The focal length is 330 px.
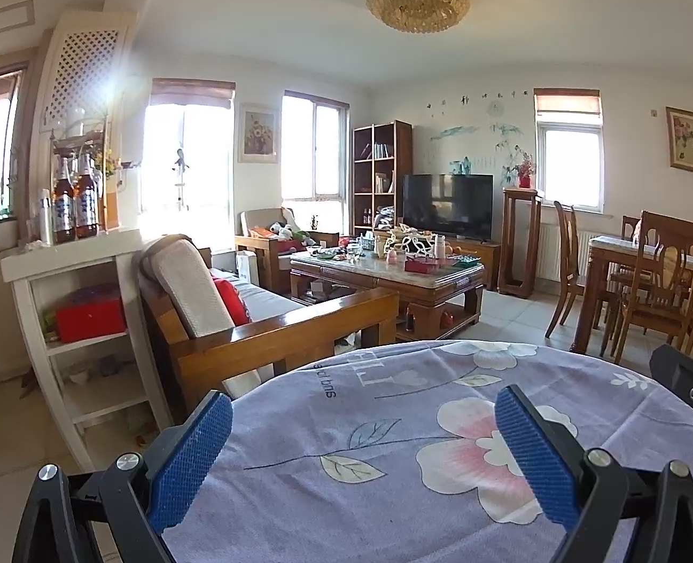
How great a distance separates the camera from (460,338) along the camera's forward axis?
84.36 inches

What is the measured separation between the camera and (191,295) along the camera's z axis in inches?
33.11

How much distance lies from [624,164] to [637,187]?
0.273m

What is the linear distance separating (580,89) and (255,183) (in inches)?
152.55

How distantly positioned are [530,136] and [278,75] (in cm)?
308.4

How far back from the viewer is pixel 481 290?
94.37 inches

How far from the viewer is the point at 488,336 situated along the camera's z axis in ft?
7.012

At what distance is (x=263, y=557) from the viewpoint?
15.6 cm

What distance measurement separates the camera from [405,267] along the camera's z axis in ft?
7.002

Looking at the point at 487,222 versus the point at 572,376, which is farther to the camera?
the point at 487,222

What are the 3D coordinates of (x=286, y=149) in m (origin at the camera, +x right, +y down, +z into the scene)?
(-0.763, -1.646, 3.861)

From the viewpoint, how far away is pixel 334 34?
2.796 metres

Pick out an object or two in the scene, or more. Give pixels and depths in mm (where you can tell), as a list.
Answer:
- dining table (600,256): 1556 mm
- white shelf (41,326)
- counter (371,558): 162 mm
- cluttered coffee table (387,270): 2183 mm
- wooden sofa (264,328): 953 mm

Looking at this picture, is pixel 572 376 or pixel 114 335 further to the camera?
pixel 114 335

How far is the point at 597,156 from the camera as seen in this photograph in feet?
8.497

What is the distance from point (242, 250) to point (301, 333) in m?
2.693

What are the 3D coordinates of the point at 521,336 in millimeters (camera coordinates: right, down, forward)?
(1251, 385, 2106)

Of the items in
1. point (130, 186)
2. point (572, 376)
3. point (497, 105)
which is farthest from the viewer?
point (497, 105)
